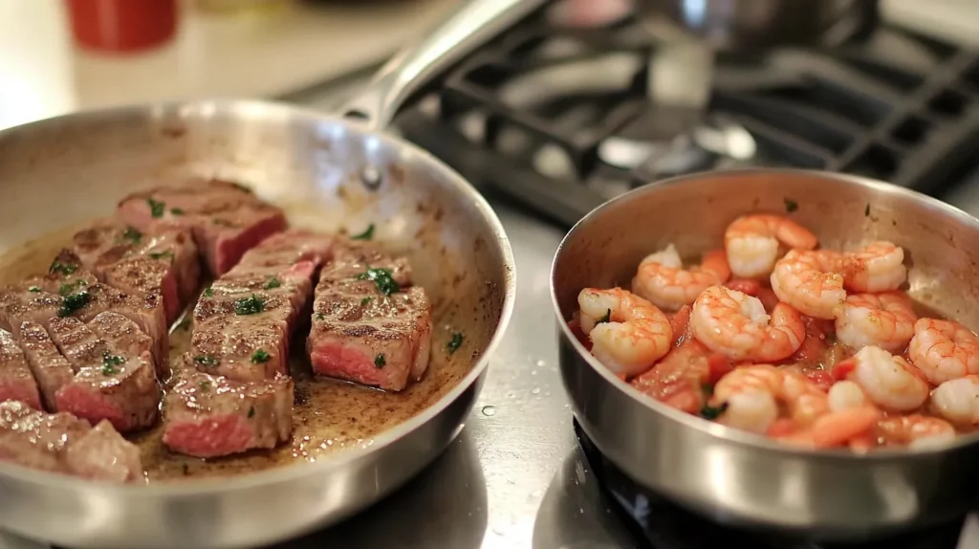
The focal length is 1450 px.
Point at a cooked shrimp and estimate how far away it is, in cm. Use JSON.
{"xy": [767, 396], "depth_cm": 54.4}
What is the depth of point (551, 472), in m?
0.599
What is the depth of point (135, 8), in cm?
89.3
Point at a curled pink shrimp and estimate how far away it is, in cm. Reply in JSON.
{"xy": [745, 326], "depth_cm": 58.0}
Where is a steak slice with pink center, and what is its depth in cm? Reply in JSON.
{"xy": [207, 217], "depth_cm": 72.2}
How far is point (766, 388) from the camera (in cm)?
54.7
